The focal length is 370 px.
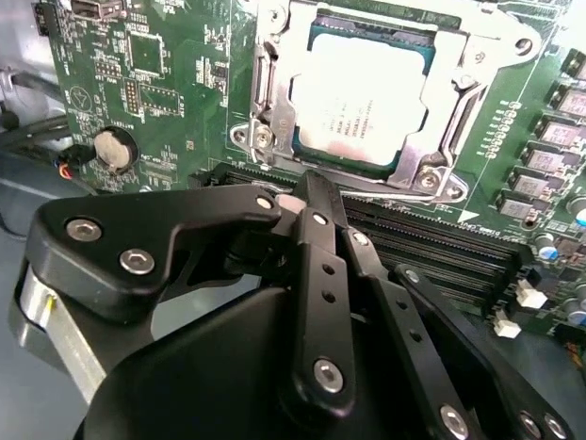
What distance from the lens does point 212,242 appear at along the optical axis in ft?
0.343

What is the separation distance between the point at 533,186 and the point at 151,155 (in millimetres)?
170

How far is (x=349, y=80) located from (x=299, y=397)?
0.109 meters

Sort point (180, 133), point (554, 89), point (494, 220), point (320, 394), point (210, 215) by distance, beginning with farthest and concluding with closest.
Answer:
point (180, 133) → point (494, 220) → point (554, 89) → point (210, 215) → point (320, 394)

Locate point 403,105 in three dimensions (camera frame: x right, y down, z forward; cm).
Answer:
(4.0, -4.1, 13.4)

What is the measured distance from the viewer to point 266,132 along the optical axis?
0.155m

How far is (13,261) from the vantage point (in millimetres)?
177

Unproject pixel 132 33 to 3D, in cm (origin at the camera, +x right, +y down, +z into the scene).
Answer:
(-6.8, -7.9, 15.5)

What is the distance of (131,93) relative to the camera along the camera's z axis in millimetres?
172

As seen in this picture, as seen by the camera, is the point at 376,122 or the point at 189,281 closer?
the point at 189,281

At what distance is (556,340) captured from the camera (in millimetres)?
181

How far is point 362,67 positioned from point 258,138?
52 millimetres

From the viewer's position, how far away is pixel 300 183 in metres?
0.153

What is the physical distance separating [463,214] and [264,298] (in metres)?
0.109

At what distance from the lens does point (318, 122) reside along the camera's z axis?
14.5cm

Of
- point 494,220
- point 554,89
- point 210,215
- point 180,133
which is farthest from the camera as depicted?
point 180,133

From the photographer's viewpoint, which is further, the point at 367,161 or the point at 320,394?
the point at 367,161

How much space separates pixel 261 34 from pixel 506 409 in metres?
0.135

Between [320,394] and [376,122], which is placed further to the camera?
[376,122]

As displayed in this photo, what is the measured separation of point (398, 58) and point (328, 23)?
0.027m

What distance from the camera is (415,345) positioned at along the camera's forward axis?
84 mm

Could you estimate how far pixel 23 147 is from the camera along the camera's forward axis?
0.233 metres

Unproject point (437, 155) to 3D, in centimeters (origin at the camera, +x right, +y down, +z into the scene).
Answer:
(5.5, -2.5, 14.3)
